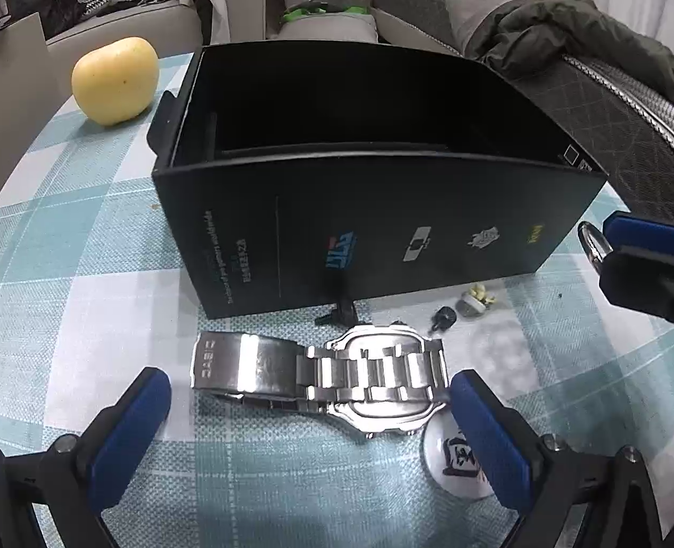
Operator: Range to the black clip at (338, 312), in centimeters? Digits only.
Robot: 12.8
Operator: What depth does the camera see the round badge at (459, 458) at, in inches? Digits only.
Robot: 3.9
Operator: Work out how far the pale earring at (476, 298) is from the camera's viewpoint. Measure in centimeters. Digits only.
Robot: 13.9
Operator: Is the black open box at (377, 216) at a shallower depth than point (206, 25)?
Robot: Yes
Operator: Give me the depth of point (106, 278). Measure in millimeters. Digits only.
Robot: 127
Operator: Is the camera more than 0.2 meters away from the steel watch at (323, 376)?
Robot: No
